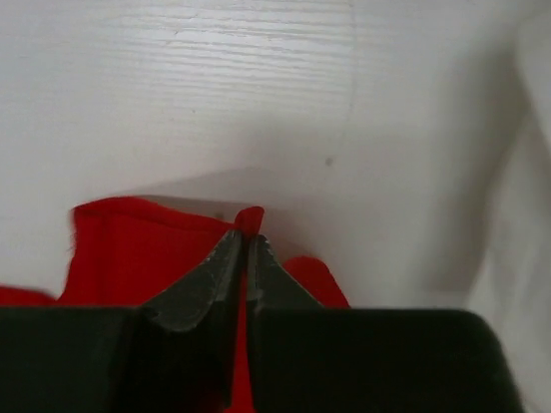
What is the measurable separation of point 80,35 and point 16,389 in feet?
0.753

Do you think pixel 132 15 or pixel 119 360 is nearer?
pixel 119 360

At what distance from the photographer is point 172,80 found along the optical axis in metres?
0.218

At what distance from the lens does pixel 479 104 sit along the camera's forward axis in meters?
0.223

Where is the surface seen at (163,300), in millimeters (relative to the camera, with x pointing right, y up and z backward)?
(-24, -20, -84)

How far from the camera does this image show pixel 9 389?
3.0 cm

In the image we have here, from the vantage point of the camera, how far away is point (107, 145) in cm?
22.7

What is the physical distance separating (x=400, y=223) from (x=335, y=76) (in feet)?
0.316

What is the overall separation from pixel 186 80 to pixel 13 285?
0.176 m

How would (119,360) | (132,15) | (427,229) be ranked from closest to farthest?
(119,360) < (132,15) < (427,229)

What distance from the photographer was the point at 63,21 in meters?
0.209

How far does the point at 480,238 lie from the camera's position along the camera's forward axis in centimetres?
24.3

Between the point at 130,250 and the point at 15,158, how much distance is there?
0.295 feet

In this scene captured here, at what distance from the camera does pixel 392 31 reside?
213mm

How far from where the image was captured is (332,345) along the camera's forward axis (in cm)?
3.3

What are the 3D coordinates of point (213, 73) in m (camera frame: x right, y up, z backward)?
(-0.035, 0.075, -0.217)

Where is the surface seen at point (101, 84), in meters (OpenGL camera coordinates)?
(-0.100, 0.070, -0.218)

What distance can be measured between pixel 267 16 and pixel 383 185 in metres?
0.117

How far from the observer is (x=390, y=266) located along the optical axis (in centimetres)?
24.8

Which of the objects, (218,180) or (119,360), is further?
(218,180)

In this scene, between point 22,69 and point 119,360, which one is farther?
point 22,69

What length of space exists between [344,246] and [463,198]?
7.6 cm

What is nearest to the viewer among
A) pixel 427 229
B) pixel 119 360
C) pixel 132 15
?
pixel 119 360
